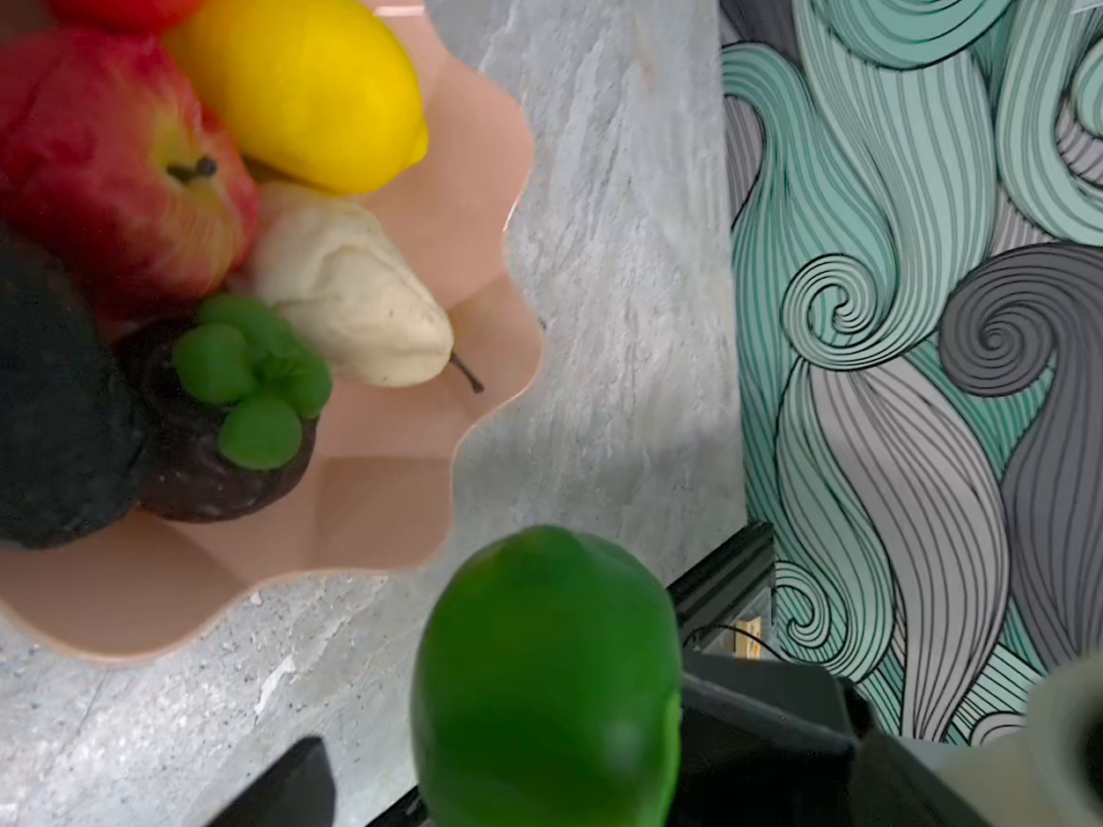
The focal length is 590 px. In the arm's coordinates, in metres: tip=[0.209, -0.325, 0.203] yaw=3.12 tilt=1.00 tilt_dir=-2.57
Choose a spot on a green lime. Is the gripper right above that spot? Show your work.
Green lime: at (549, 653)
Spot straight below the gripper: (588, 762)
Gap right in the picture: about -0.005 m
Gap up in the picture: about 0.017 m
Picture right, in the arm's axes = (cos(yaw), sin(yaw)) = (cos(3.12), sin(3.12)) = (-1.000, 0.022)
Picture up, in the arm's axes = (-sin(yaw), cos(yaw)) = (-0.022, -1.000)
Move = gap right * picture right + gap up * picture up = -0.005 * (-1.000, 0.022) + 0.017 * (-0.022, -1.000) = (0.005, -0.017) m
New position = tip + move = (0.209, -0.325) + (0.005, -0.017) = (0.214, -0.342) m
Length of the move = sqrt(0.005^2 + (-0.017)^2) = 0.018 m
Lined up (within 0.02 m)? 0.018 < 0.02, so yes
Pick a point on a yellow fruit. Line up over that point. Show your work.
Yellow fruit: at (297, 66)
Spot straight below the gripper: (588, 762)
Gap right in the picture: about 0.017 m (as if seen from straight overhead; perspective puts the point's pixel left of the landing spot)
Gap up in the picture: about 0.157 m
Picture right, in the arm's axes = (cos(yaw), sin(yaw)) = (cos(3.12), sin(3.12)) = (-1.000, 0.022)
Picture up, in the arm's axes = (-sin(yaw), cos(yaw)) = (-0.022, -1.000)
Move = gap right * picture right + gap up * picture up = 0.017 * (-1.000, 0.022) + 0.157 * (-0.022, -1.000) = (-0.020, -0.157) m
New position = tip + move = (0.209, -0.325) + (-0.020, -0.157) = (0.189, -0.482) m
Length of the move = sqrt((-0.020)^2 + (-0.157)^2) = 0.158 m
Lined up already (within 0.02 m)? 0.158 >= 0.02, so no
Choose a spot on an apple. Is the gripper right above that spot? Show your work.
Apple: at (69, 132)
Spot straight below the gripper: (588, 762)
Gap right in the picture: about -0.039 m
Gap up in the picture: about 0.115 m
Picture right, in the arm's axes = (cos(yaw), sin(yaw)) = (cos(3.12), sin(3.12)) = (-1.000, 0.022)
Picture up, in the arm's axes = (-sin(yaw), cos(yaw)) = (-0.022, -1.000)
Move = gap right * picture right + gap up * picture up = -0.039 * (-1.000, 0.022) + 0.115 * (-0.022, -1.000) = (0.036, -0.116) m
New position = tip + move = (0.209, -0.325) + (0.036, -0.116) = (0.245, -0.441) m
Length of the move = sqrt(0.036^2 + (-0.116)^2) = 0.121 m
Lined up (within 0.02 m)? 0.121 >= 0.02, so no
